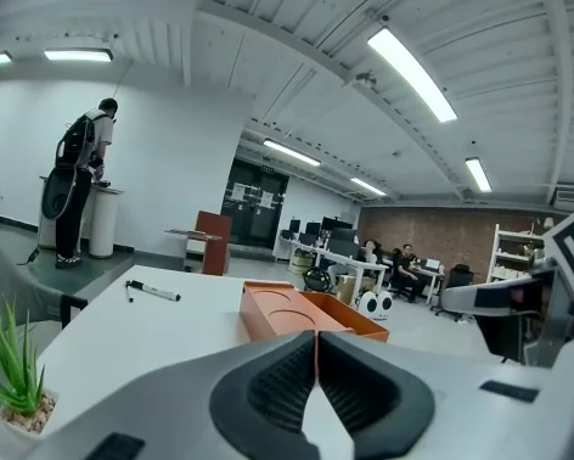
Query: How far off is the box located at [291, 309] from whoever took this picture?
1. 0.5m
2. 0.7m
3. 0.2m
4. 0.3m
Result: 4
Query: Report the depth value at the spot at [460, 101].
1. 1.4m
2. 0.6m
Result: 1
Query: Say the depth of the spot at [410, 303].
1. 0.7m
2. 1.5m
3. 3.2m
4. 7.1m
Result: 3
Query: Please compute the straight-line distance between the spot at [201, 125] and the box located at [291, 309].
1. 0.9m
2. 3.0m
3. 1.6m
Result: 2
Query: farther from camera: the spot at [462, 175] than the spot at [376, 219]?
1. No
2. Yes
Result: 1
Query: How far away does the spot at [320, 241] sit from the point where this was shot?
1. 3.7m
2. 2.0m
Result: 1
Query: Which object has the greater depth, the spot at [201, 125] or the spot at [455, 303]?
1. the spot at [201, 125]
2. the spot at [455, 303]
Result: 1
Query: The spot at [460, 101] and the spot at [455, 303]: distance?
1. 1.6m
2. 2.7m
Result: 2
